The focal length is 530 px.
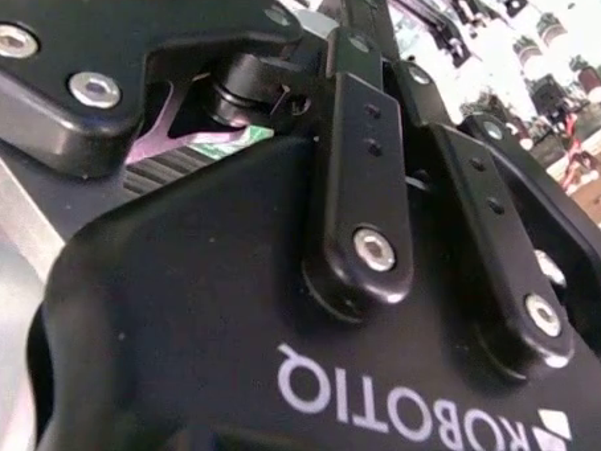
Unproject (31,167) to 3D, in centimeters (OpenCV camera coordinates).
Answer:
(-4.2, -0.9, 8.0)

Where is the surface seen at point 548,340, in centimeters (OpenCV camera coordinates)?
(3.7, 1.7, 8.0)

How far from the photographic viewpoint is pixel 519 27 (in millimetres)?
175

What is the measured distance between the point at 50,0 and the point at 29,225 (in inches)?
1.58

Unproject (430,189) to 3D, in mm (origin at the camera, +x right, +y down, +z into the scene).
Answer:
(27, -7, 108)

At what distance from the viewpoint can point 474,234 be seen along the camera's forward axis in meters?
0.092

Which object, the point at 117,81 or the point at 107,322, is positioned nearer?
the point at 107,322

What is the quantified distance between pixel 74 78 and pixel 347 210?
4.7 centimetres

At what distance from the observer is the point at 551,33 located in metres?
0.179

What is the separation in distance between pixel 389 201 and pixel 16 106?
0.059m

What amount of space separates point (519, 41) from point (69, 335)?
174 mm

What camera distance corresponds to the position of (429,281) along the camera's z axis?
89 mm

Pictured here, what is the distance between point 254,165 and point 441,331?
4.0cm

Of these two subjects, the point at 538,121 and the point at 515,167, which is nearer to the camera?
the point at 515,167

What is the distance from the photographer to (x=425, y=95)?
0.130 metres

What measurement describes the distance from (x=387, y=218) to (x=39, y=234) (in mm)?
53

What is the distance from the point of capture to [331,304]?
0.074 metres

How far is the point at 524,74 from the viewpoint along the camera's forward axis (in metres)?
0.191

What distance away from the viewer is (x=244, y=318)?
0.218ft

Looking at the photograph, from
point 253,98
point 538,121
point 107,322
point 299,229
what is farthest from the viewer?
point 538,121

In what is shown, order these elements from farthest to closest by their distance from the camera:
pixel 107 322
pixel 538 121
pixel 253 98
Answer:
pixel 538 121 > pixel 253 98 > pixel 107 322

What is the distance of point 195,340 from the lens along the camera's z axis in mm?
61

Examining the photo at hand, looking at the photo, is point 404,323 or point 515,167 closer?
point 404,323
